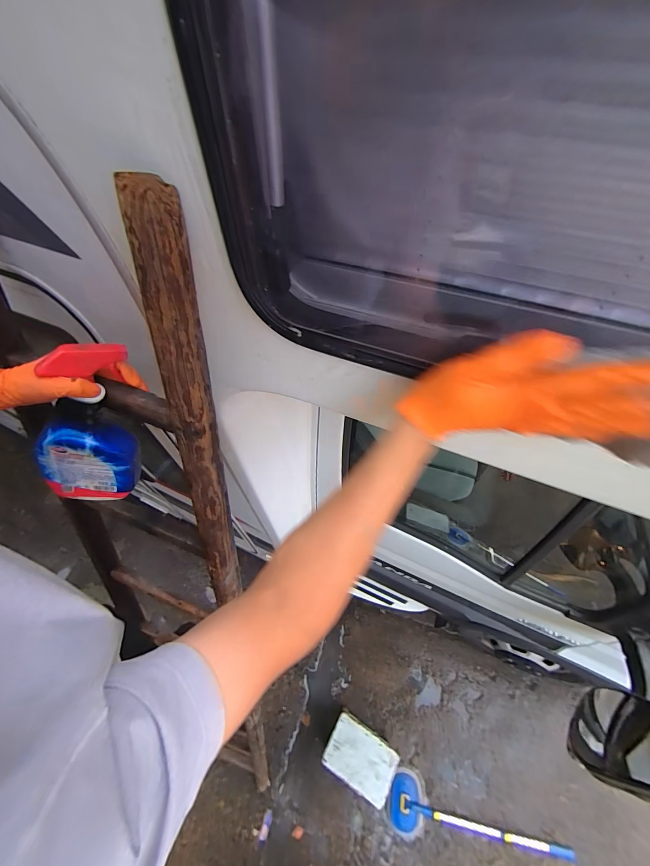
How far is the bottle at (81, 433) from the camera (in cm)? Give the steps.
Opposite edges: (87, 344), (87, 500)
Actual size ≈ 23.1 cm
Size in the image = 500 - 344 = 156 px
Focal length ≈ 320 px
Distance = focal length * actual size / size in the image = 320 * 23.1 / 156 = 47.4 cm
